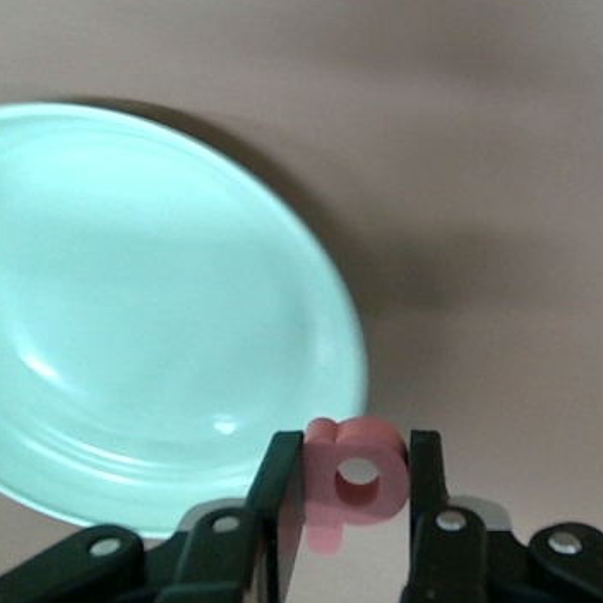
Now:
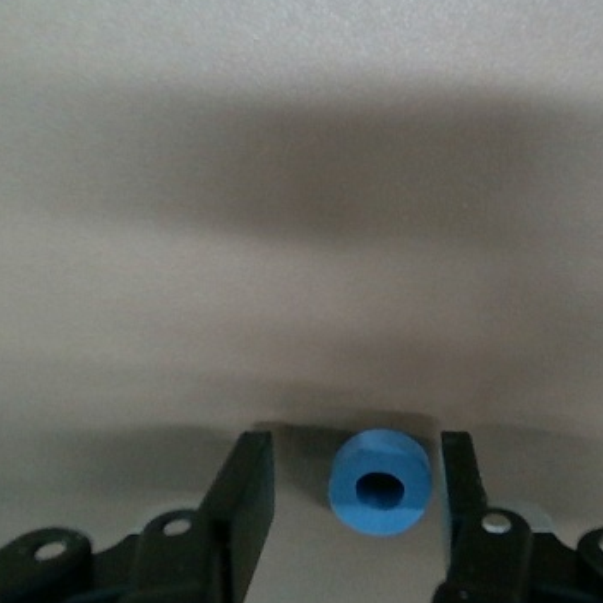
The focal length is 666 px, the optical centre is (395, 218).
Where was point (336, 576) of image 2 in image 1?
out of view
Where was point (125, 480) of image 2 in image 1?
[538, 416]
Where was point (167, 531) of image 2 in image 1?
on the gripper
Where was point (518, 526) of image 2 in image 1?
on the gripper
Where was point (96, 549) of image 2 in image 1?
on the gripper
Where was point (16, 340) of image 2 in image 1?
[492, 344]
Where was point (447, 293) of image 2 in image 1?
out of view
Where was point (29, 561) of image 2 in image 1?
on the gripper
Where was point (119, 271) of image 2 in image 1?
[558, 310]
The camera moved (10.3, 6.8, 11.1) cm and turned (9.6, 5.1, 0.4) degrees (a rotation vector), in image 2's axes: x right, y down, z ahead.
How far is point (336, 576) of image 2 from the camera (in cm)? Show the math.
Match in image 1: out of view, so can't triangulate
Estimated depth ~ 17.0 cm
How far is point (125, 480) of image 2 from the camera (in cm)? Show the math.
Match in image 1: (538, 416)
Lens distortion: small
Corrected for the turn = (538, 416) rotated by (-9.6, -5.1, -0.4) degrees = (486, 540)
Parallax in x = 486 - 125 = 361 px
Pixels from centre = 486 - 395 = 91 px
Depth = (focal length * move right - pixels from centre * move ahead) / parallax = (666 * 10.3 - 91 * 11.1) / 361 = (6859.8 - 1010.1) / 361 = 5849.7 / 361 = 16.2 cm
